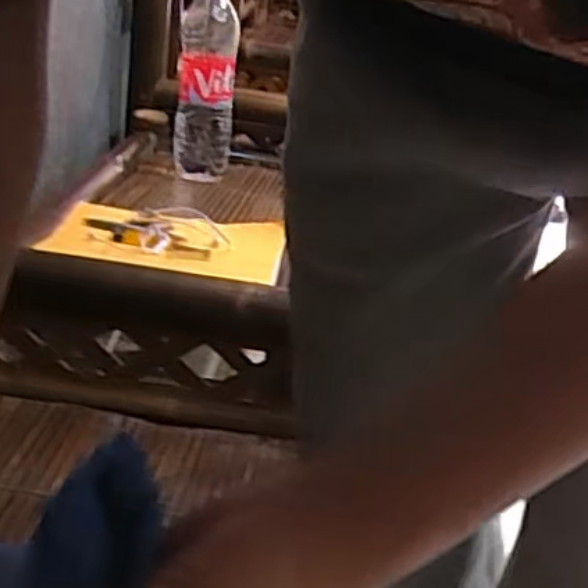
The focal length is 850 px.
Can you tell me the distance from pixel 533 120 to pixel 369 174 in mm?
100

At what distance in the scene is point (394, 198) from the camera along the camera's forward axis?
0.506 meters

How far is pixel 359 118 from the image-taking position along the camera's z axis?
19.69 inches

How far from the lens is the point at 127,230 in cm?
110.1

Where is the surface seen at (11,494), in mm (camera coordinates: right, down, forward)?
(-238, 168, 745)

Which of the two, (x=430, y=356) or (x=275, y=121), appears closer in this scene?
(x=430, y=356)

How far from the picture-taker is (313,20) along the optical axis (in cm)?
49.7

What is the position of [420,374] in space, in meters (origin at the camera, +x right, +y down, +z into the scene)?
(0.075, 0.047, 0.503)

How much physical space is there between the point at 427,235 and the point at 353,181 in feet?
0.184

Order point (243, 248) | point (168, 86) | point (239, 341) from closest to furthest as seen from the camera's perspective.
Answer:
point (239, 341), point (243, 248), point (168, 86)

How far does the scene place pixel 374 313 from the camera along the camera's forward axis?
0.501 metres

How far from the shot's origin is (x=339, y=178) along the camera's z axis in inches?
19.90

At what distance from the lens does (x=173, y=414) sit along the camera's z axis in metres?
0.853

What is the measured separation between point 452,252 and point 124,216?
2.394ft

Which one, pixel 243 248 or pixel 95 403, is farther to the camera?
pixel 243 248

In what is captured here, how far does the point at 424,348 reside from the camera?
50.6 cm

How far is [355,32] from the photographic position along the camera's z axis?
0.497 meters

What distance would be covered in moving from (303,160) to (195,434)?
0.394m

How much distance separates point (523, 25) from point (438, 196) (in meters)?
0.243

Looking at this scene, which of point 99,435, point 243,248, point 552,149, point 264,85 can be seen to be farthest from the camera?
point 264,85

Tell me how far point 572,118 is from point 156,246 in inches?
27.88

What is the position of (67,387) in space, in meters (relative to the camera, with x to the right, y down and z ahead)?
(-0.217, 0.088, 0.835)

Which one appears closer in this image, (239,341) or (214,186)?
(239,341)
